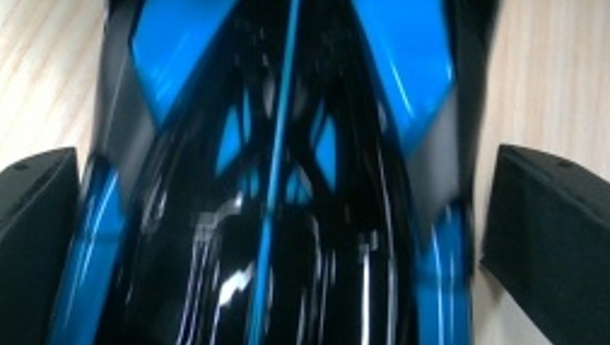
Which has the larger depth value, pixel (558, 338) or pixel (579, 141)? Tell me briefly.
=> Farther: pixel (579, 141)
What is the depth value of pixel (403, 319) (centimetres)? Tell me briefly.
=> 7.2 cm, roughly.
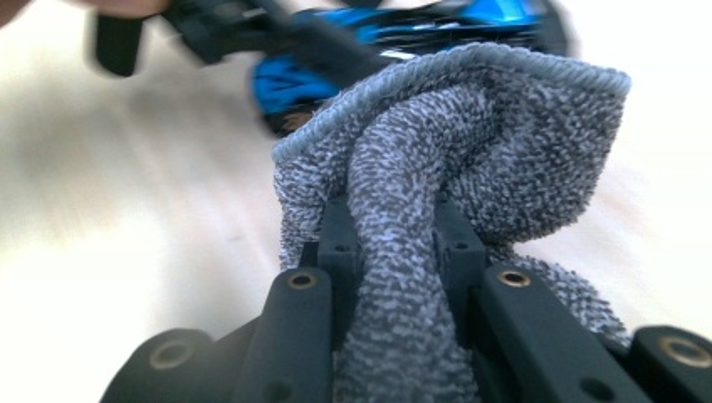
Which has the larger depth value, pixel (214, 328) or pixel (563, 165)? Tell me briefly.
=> Farther: pixel (214, 328)
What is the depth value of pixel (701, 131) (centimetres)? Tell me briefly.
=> 16.5 cm, roughly.
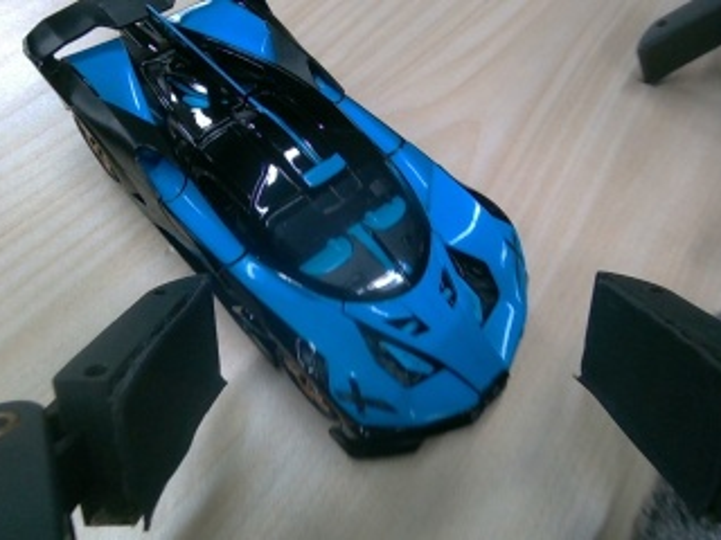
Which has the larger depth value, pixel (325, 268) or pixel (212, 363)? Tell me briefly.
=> Farther: pixel (325, 268)
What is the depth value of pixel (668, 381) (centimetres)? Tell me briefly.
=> 7.5 cm, roughly.
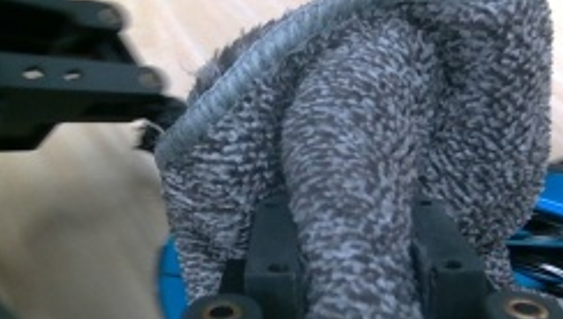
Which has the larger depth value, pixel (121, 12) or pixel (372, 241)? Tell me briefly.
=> Farther: pixel (121, 12)
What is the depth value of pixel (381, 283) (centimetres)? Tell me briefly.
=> 6.8 cm, roughly.
